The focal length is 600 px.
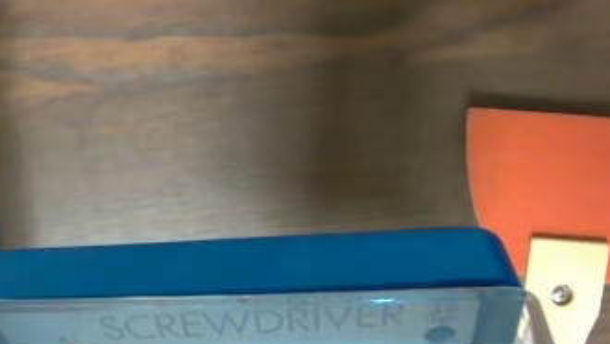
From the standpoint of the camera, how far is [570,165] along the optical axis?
0.883 ft

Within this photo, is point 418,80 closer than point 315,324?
No

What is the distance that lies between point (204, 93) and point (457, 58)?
0.112 metres

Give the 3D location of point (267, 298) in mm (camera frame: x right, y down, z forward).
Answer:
(-4, 13, 60)

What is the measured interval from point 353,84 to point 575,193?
4.17 inches

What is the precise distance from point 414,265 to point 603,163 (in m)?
0.237

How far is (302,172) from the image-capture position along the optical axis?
0.274 metres

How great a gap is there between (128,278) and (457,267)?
35 millimetres

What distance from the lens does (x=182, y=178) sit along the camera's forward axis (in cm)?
27.1

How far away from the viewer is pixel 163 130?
26.9cm

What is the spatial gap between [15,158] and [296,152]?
129 mm

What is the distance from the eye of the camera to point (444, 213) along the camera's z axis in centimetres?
27.8

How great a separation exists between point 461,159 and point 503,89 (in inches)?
1.39

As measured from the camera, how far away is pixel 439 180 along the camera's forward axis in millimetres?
277

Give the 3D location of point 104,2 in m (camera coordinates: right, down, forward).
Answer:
(-0.089, -0.075, 0.265)

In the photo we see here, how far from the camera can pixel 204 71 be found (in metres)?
0.269

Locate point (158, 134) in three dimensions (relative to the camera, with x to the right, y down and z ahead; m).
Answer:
(-0.067, -0.017, 0.269)

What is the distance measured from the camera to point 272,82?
10.67 inches

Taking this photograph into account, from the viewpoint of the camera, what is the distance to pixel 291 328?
0.060 m

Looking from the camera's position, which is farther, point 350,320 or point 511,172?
point 511,172
